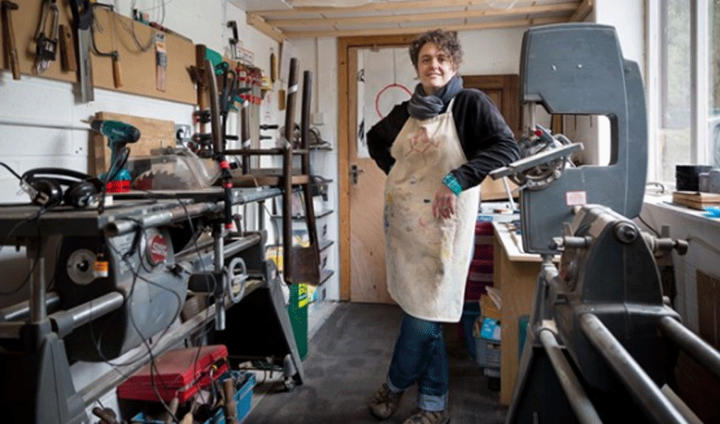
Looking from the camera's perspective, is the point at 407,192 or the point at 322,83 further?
the point at 322,83

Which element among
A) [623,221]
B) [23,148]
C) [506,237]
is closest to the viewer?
[623,221]

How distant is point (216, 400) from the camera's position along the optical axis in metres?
2.24

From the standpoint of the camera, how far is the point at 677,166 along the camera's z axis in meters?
2.11

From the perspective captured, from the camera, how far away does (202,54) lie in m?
2.84

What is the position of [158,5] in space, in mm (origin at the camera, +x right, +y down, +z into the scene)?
(-948, -972, 2631)

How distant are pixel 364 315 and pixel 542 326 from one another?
9.74ft

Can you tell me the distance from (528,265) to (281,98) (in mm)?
2535

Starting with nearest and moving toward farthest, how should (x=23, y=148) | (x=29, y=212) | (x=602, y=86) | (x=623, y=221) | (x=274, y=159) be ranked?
(x=623, y=221)
(x=29, y=212)
(x=602, y=86)
(x=23, y=148)
(x=274, y=159)

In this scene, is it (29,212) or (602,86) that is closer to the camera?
(29,212)

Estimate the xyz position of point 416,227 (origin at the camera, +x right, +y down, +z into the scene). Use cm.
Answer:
(23, 6, 226)

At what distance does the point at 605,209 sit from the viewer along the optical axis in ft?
4.00

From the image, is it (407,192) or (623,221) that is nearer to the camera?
(623,221)

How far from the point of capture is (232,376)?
8.17 ft

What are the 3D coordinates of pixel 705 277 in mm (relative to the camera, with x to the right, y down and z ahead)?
(1012, 192, 1638)

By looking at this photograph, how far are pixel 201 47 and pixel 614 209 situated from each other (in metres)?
2.13

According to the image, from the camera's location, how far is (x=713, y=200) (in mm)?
1773

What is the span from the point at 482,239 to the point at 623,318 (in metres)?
2.29

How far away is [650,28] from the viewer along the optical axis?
3.12 metres

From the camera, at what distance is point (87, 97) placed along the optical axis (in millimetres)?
2084

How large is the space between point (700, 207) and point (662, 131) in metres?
1.46

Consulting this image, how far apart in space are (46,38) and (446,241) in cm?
159

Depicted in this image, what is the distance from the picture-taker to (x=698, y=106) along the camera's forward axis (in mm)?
2385
